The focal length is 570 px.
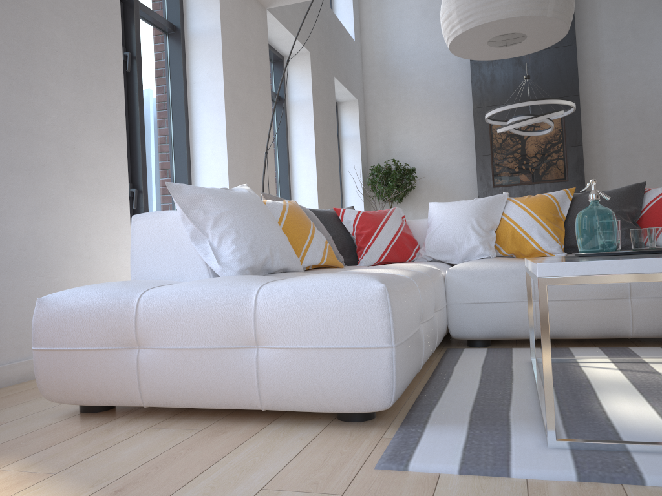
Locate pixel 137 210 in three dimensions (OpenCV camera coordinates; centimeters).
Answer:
(-140, -27, 414)

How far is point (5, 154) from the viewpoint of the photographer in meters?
2.60

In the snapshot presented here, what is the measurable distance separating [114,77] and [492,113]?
177 inches

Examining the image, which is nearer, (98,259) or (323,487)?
(323,487)

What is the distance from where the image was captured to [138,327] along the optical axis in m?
1.81

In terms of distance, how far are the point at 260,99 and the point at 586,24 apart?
5.78 meters

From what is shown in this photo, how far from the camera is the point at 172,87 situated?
4777mm

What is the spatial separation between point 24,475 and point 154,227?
1192 millimetres

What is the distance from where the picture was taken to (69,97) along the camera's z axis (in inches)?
118

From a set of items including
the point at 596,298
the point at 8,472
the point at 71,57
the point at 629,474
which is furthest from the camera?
the point at 71,57

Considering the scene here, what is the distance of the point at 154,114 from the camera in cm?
455

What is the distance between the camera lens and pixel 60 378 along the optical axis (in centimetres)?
189

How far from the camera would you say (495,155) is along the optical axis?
28.2ft

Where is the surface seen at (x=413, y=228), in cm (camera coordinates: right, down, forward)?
(55, -13, 383)

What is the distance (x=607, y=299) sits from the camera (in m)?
2.63

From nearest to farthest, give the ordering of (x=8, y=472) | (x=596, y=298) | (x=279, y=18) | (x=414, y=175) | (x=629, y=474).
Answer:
(x=629, y=474) → (x=8, y=472) → (x=596, y=298) → (x=279, y=18) → (x=414, y=175)

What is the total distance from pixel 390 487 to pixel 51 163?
2.44m

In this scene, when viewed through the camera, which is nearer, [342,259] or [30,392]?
[30,392]

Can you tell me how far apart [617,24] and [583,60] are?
667mm

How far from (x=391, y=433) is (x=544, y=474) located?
1.51 ft

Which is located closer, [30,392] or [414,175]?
[30,392]

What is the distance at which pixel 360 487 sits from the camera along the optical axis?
1.20m

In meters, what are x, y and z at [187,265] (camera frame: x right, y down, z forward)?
(-0.59, 0.07, 2.35)
